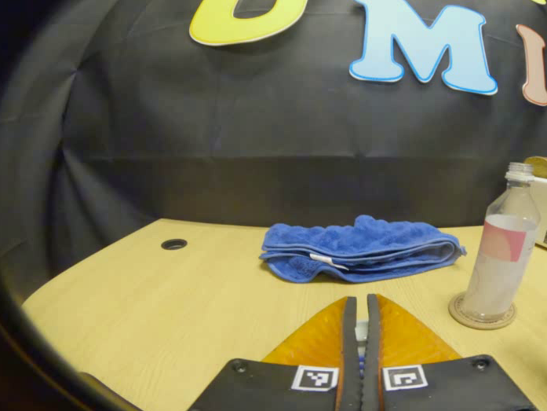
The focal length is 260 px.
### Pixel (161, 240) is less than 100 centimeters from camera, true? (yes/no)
yes

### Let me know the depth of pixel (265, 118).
Looks like 52.8 centimeters.

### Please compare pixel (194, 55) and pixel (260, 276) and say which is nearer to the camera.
It's pixel (260, 276).

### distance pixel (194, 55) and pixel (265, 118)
Approximately 28.5 centimeters.

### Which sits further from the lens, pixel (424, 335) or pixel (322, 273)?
Pixel (322, 273) is the more distant one.

